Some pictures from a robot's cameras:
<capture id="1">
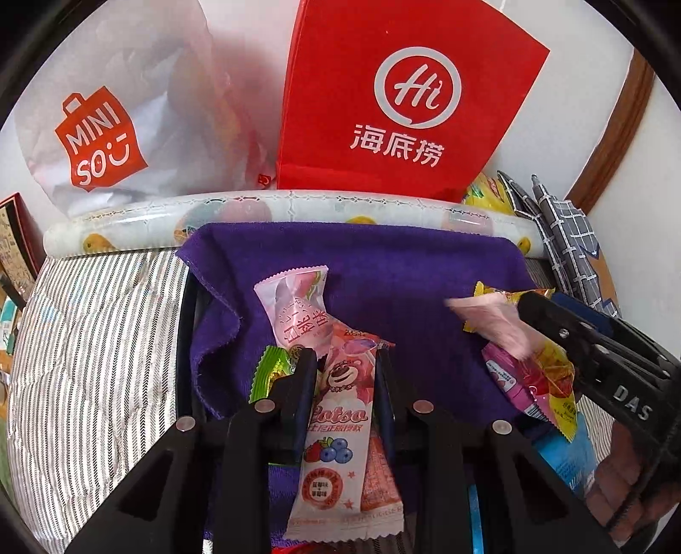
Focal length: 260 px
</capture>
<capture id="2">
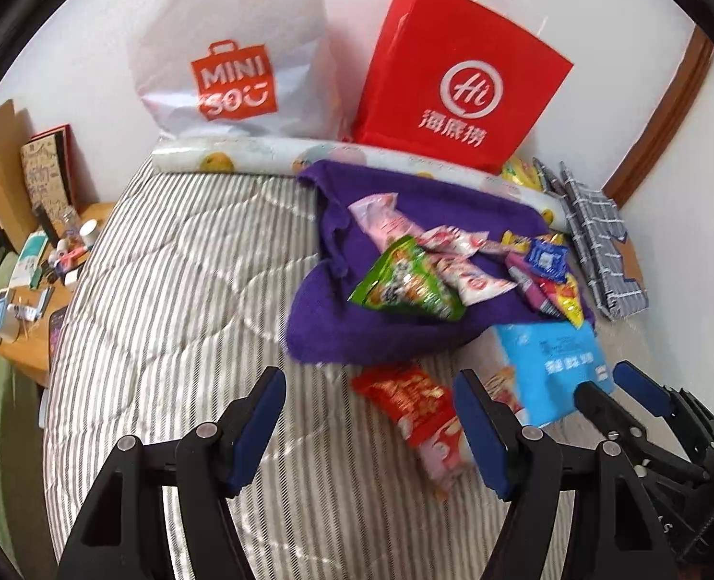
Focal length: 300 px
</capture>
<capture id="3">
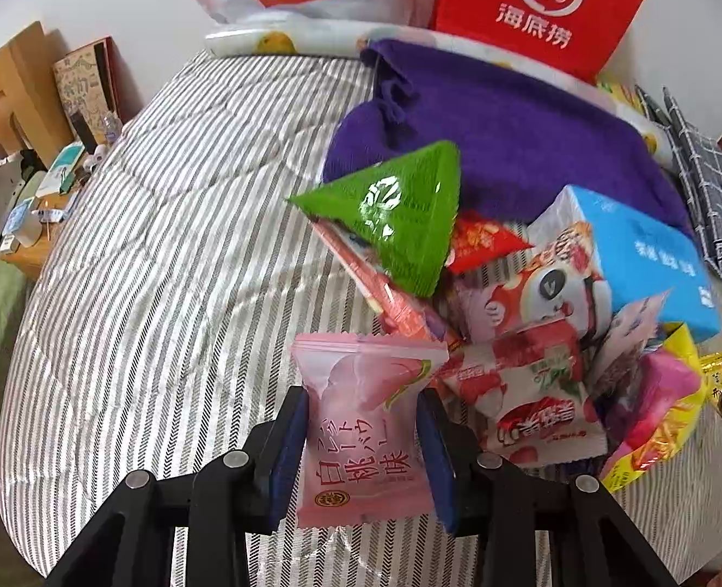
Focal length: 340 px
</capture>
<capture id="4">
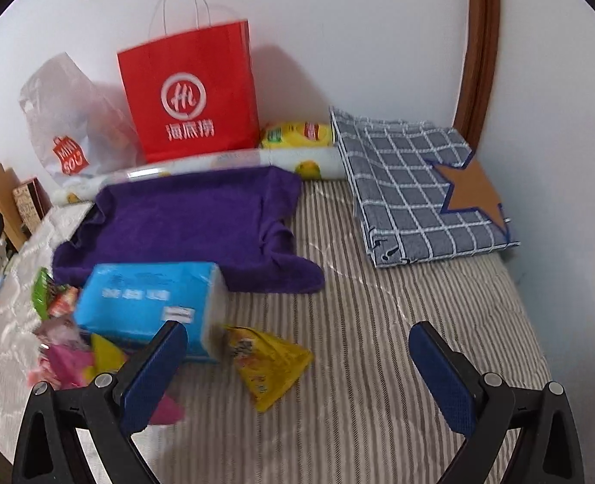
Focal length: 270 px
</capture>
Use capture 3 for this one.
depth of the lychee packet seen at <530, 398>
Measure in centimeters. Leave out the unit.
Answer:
11.7
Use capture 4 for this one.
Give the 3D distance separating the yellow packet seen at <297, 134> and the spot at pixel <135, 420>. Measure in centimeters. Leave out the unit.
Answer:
49.7
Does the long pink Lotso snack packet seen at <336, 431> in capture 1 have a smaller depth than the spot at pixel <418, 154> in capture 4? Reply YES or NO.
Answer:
YES
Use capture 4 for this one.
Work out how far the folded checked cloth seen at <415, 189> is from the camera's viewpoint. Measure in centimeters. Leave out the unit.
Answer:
36.4
